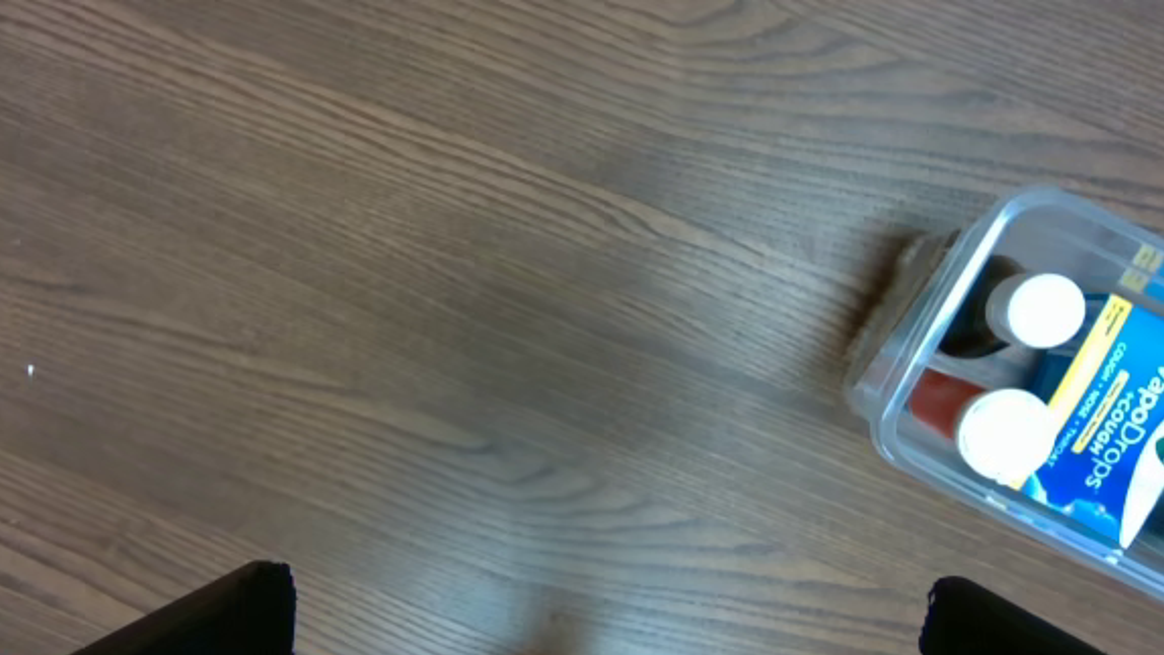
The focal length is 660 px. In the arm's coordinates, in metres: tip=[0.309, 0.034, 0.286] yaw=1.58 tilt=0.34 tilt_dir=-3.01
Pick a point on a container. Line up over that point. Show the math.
Container: at (1043, 230)
Where the gripper would land: (625, 363)
Error right in the picture ≈ 0.184 m
Error up in the picture ≈ 0.072 m
Picture right, in the arm's axes = (cos(yaw), sin(yaw)) = (cos(1.58), sin(1.58)) = (-0.009, 1.000)
Picture up, in the arm's axes = (-sin(yaw), cos(yaw)) = (-1.000, -0.009)
Move = error right · picture right + error up · picture up = 0.184 · (-0.009, 1.000) + 0.072 · (-1.000, -0.009) = (-0.074, 0.183) m
New position = tip + move = (0.309, 0.034) + (-0.074, 0.183) = (0.235, 0.217) m
Length of the move = √((-0.074)² + 0.183²) = 0.197 m
Lined up already (within 0.02 m)? 0.197 ≥ 0.02, so no
